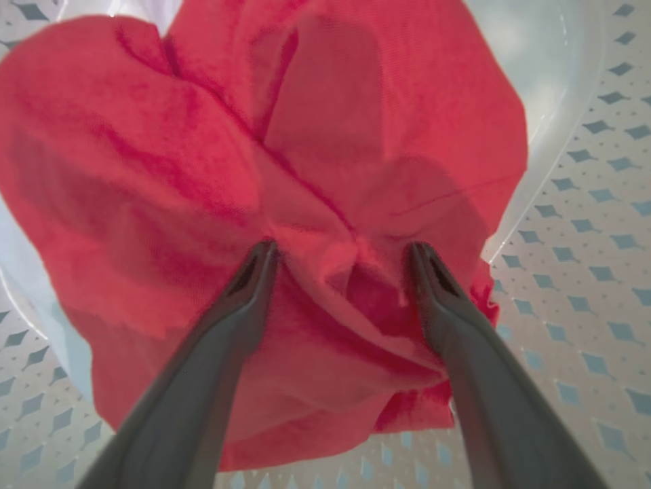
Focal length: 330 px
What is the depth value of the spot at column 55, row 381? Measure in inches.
About 5.2 in from the camera.
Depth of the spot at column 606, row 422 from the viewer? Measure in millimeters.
Somewhere near 96 mm.
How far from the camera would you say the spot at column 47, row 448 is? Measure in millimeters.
About 117 mm.
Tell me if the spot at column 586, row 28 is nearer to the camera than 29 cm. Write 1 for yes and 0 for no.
1
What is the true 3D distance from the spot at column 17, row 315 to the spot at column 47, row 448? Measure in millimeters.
~52 mm
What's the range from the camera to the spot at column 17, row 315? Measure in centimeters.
Somewhere near 13.0 cm.
